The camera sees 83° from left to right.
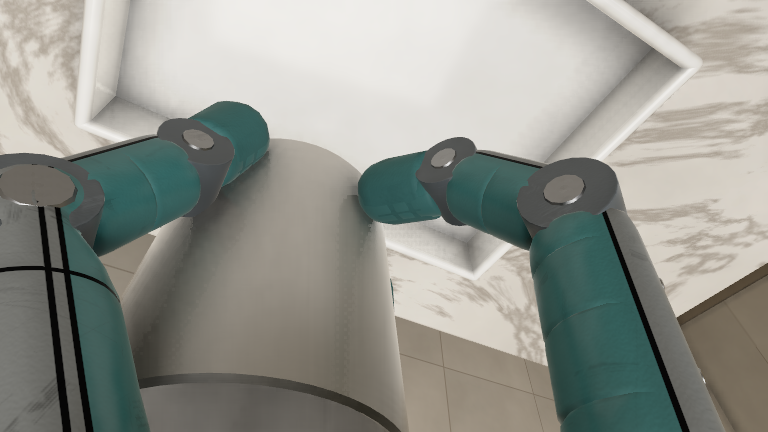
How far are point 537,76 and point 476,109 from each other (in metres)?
0.056

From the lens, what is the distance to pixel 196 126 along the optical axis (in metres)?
0.099

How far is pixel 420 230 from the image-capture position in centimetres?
47.4

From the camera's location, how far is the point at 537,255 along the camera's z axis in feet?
0.248

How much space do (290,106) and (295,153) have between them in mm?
284

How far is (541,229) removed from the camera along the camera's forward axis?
0.253ft

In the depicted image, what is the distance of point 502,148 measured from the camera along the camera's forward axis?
1.373 ft

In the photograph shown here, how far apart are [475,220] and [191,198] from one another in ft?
0.199

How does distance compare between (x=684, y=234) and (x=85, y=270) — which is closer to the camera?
(x=85, y=270)

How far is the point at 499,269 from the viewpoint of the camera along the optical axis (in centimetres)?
55.1

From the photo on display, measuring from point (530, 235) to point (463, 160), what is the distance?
0.082 feet

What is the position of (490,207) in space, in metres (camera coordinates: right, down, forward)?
(0.022, -0.002, 0.091)

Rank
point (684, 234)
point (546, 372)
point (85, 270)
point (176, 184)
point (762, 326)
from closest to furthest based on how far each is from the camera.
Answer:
point (85, 270) < point (176, 184) < point (684, 234) < point (546, 372) < point (762, 326)

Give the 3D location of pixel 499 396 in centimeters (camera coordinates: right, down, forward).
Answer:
(30.5, 47.7, 115.7)

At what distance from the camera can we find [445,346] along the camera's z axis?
3.881 ft

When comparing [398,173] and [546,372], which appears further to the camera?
[546,372]

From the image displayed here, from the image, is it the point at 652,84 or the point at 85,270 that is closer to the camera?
the point at 85,270

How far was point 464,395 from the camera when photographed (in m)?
1.101

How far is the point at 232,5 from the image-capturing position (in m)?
0.334

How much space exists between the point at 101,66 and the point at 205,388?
0.304 m

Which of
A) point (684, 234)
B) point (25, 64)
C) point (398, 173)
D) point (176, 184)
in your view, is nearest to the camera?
point (176, 184)

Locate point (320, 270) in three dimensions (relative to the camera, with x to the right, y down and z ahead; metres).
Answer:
(-0.013, 0.011, 0.091)

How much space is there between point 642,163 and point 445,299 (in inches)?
11.21
